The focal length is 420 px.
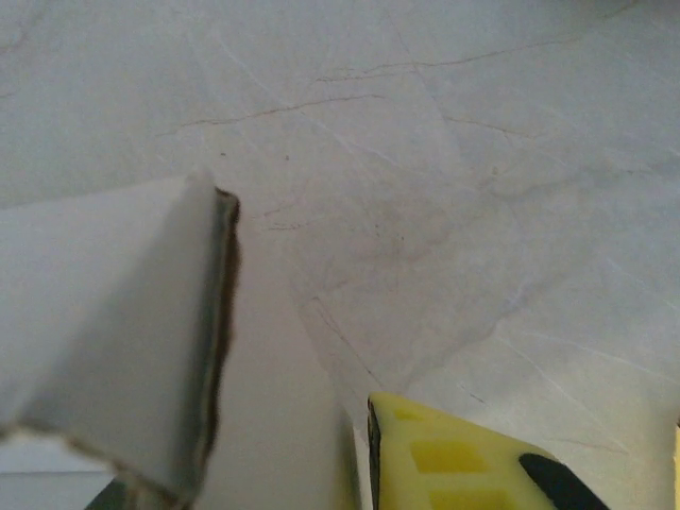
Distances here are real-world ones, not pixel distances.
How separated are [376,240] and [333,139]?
3.4cm

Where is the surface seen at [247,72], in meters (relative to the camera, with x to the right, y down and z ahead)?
(-0.027, -0.057, 0.129)

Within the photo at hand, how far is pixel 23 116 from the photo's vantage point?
141 mm

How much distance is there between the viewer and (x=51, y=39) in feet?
0.45

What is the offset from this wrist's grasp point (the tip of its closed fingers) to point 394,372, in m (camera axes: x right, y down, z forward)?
(0.018, 0.002, 0.042)

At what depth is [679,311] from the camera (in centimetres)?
12.0

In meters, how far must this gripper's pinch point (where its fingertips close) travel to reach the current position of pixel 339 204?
0.06

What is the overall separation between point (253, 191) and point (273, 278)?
29mm

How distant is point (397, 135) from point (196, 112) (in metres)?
0.06

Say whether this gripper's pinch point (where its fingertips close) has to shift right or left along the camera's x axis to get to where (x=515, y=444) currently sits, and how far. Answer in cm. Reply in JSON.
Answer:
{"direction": "right", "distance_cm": 2.8}

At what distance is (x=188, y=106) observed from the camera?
133mm

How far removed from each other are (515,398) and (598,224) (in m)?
0.06

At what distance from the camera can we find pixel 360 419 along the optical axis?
5.42 inches

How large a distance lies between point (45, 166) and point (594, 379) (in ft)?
0.63

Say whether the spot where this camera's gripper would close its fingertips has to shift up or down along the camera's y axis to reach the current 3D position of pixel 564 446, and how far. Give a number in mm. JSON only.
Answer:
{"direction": "down", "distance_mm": 25}

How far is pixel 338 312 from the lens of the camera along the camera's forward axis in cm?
13.4

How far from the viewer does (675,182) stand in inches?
4.58

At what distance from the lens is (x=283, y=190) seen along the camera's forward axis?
13.2 centimetres

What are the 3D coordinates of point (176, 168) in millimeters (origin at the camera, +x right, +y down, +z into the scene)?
(-52, -29, 136)

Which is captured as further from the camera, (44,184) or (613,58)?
(44,184)

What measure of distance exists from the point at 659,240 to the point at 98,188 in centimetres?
17.6

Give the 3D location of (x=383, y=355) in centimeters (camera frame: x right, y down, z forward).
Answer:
(1.5, 3.2, 13.4)

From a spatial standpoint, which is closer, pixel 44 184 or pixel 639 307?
pixel 639 307

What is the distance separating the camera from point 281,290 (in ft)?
0.44
